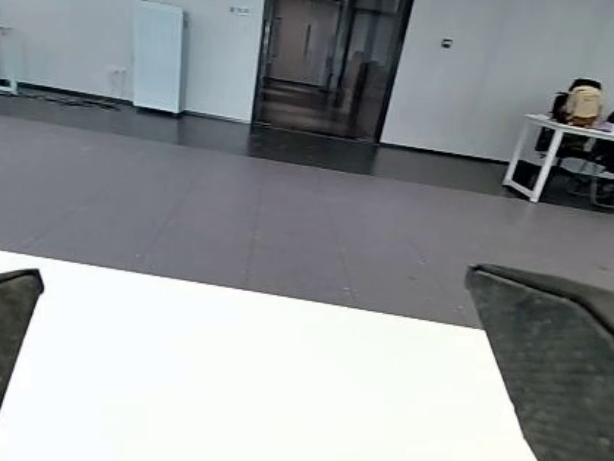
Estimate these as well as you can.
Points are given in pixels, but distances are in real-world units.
distance from the spot at pixel [588, 313] to the spot at pixel [290, 448] = 227mm
depth at the spot at pixel [292, 442] = 256mm
the spot at pixel [290, 448] range from camera = 252mm
the spot at pixel [531, 386] z-depth = 76mm
